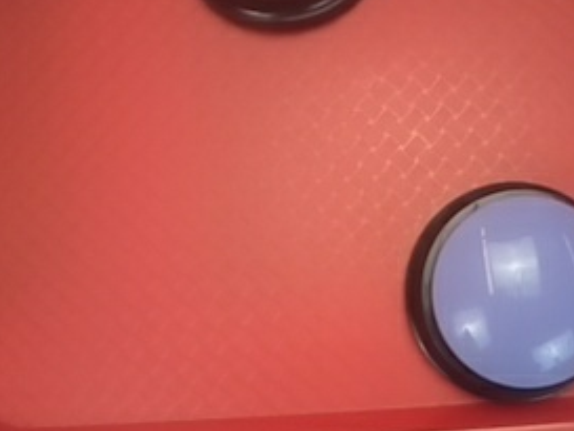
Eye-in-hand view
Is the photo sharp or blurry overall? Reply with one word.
Blurry
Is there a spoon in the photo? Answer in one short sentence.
No, there is no spoon in the photo.
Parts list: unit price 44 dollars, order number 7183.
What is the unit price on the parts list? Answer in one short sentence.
The unit price is 44 dollars.
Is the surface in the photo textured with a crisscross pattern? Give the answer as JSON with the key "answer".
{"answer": "yes"}
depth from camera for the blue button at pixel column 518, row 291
10.0 inches
